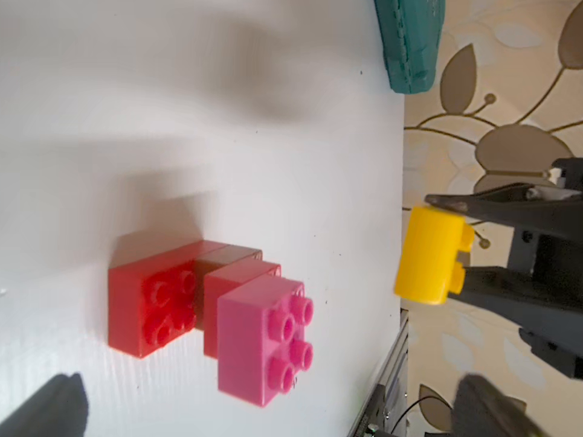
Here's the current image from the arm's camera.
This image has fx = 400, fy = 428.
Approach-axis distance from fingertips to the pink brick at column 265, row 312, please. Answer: 37 mm.
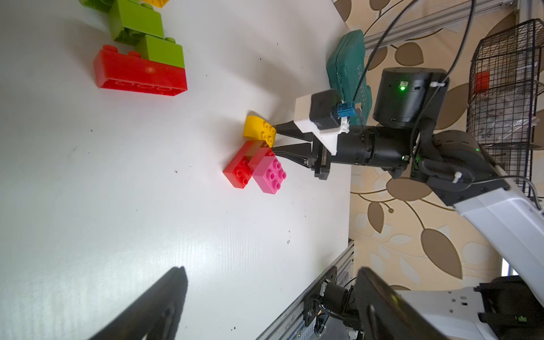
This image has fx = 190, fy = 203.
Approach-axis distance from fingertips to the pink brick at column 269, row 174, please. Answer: 154 mm.
